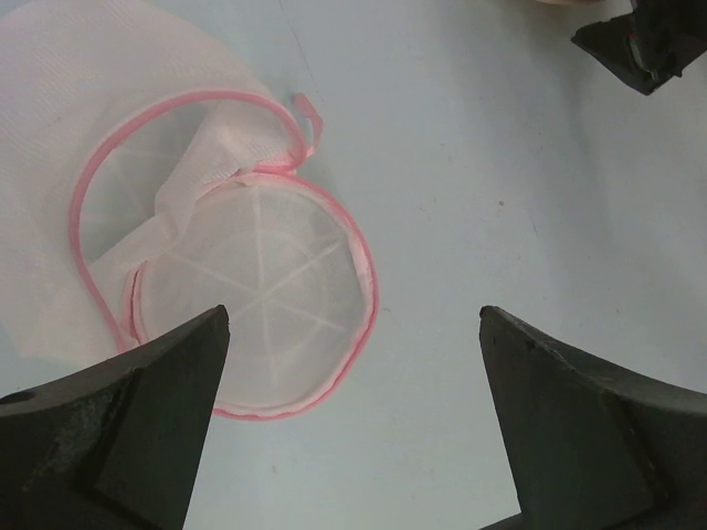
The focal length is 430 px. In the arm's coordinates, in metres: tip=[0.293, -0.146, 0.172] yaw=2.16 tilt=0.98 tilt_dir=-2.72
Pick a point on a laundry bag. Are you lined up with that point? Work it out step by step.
Laundry bag: at (156, 203)
Where the gripper would land if lowered straight down: (301, 311)
Error right in the image ≈ -0.088 m
Error up in the image ≈ 0.063 m
Image right, in the arm's axes = (cos(yaw), sin(yaw)) = (cos(2.16), sin(2.16)) = (-0.556, 0.831)
Image up, in the arm's axes = (-sin(yaw), cos(yaw)) = (-0.831, -0.556)
Move = error right × image right + error up × image up = -0.088 × (-0.556, 0.831) + 0.063 × (-0.831, -0.556) = (-0.003, -0.108) m
New position = tip + move = (0.293, -0.146) + (-0.003, -0.108) = (0.290, -0.254) m
Length of the move = √((-0.003)² + (-0.108)²) = 0.108 m
Lined up (within 0.02 m)? 0.108 ≥ 0.02, so no
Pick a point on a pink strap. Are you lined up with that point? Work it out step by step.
Pink strap: at (303, 104)
Where the gripper would land if lowered straight down: (301, 311)
Error right in the image ≈ 0.000 m
Error up in the image ≈ 0.150 m
Image right, in the arm's axes = (cos(yaw), sin(yaw)) = (cos(2.16), sin(2.16)) = (-0.556, 0.831)
Image up, in the arm's axes = (-sin(yaw), cos(yaw)) = (-0.831, -0.556)
Move = error right × image right + error up × image up = 0.000 × (-0.556, 0.831) + 0.150 × (-0.831, -0.556) = (-0.125, -0.083) m
New position = tip + move = (0.293, -0.146) + (-0.125, -0.083) = (0.168, -0.229) m
Length of the move = √((-0.125)² + (-0.083)²) = 0.150 m
Lined up (within 0.02 m)? 0.150 ≥ 0.02, so no
